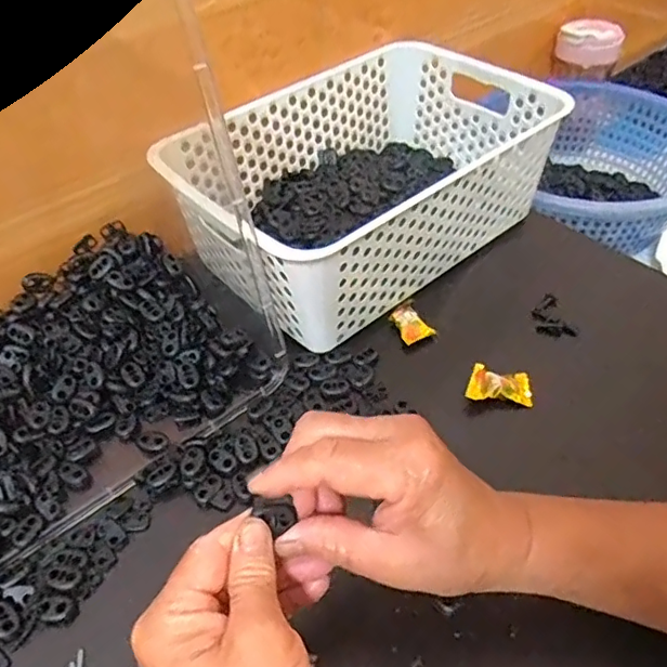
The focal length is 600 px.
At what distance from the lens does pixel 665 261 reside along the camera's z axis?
649 millimetres

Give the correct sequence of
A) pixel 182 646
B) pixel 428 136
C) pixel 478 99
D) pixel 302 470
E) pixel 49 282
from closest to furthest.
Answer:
pixel 182 646, pixel 302 470, pixel 49 282, pixel 478 99, pixel 428 136

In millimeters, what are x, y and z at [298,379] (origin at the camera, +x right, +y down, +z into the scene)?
(-26, 34, 446)

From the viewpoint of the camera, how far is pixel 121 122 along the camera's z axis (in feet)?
1.485

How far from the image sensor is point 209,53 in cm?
46.9

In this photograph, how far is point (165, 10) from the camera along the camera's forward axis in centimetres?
43.8

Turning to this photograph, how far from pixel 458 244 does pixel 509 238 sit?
0.357 feet

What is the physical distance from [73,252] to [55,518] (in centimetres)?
19.5

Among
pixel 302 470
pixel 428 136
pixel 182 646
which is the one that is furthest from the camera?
pixel 428 136

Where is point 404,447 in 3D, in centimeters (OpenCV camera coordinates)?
(2.9, 4.7, 24.7)

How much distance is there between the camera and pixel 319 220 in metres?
0.498

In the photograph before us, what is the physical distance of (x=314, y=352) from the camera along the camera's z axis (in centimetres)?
46.4

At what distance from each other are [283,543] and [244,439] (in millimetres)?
142

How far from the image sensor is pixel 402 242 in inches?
17.34

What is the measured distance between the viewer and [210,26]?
1.510 feet

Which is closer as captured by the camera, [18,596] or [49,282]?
[18,596]

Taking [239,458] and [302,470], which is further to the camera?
[239,458]

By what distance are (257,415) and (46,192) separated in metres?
0.223

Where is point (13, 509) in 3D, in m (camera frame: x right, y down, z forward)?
(-0.197, 0.109, 0.372)

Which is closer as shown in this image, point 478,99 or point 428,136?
point 478,99

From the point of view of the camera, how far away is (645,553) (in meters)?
0.275

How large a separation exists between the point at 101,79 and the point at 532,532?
0.409 meters

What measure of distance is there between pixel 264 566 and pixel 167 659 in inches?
2.05
